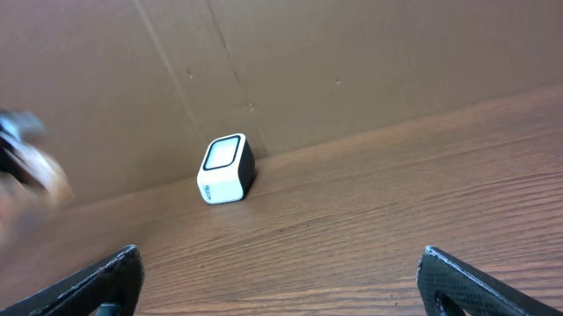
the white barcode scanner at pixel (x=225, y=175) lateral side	left
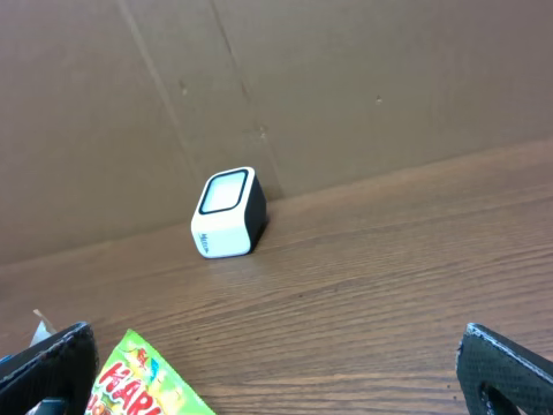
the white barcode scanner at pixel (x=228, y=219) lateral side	left
